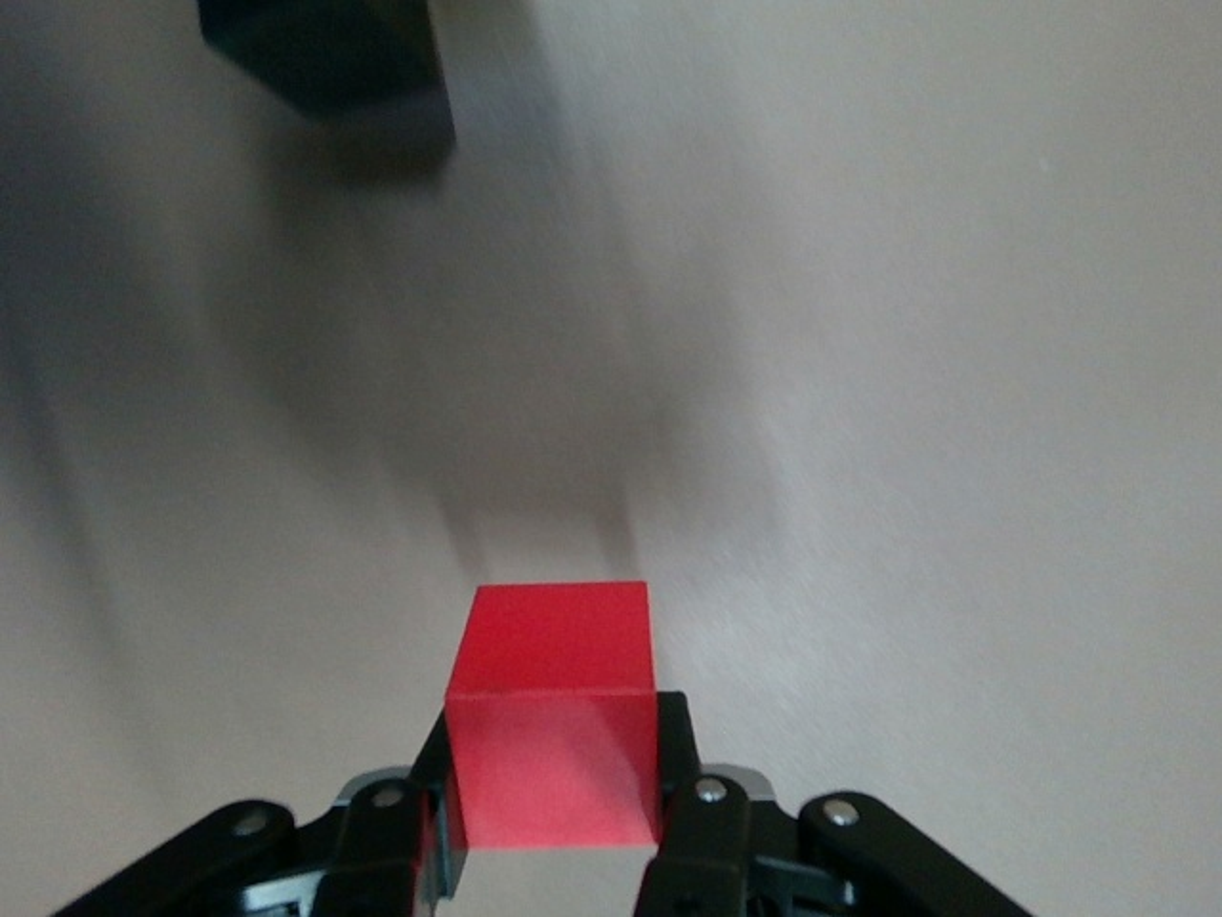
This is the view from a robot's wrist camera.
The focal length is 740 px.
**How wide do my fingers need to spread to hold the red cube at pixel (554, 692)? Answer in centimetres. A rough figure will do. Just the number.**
4

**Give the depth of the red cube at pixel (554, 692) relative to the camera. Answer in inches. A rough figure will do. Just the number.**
5

